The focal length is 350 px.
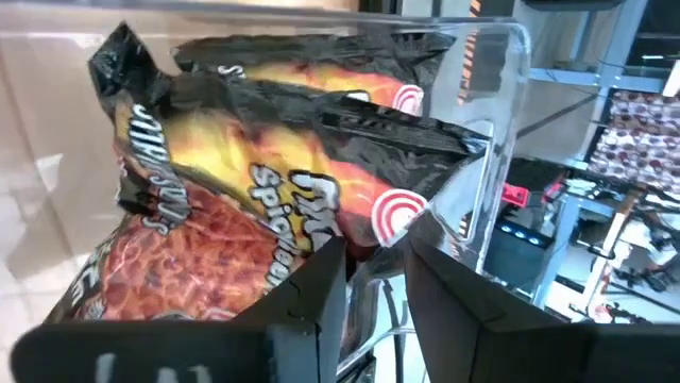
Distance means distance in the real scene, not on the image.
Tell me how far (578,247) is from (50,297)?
3.329 m

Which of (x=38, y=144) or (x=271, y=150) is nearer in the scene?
(x=271, y=150)

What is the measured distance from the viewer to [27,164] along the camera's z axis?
134 mm

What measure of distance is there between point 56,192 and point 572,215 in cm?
320.9

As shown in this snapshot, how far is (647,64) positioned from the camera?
2.557 meters

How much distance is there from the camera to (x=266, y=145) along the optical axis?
0.352ft

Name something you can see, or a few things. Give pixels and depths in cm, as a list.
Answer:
- black-red packet (267,202): 10.9 cm

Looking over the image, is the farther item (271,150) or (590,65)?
(590,65)

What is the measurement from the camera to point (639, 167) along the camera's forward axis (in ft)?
8.676

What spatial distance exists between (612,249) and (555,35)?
1726 millimetres

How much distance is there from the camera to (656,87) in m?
2.528

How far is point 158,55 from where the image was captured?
0.153 m

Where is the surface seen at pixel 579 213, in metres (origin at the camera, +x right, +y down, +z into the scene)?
(1.875, 0.158, 2.729)

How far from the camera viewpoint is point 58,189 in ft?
0.473

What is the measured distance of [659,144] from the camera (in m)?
2.565

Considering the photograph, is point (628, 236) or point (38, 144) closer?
point (38, 144)

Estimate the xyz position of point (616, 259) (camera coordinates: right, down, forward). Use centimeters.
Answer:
(211.1, 50.8, 264.6)

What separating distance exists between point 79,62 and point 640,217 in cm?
342.2
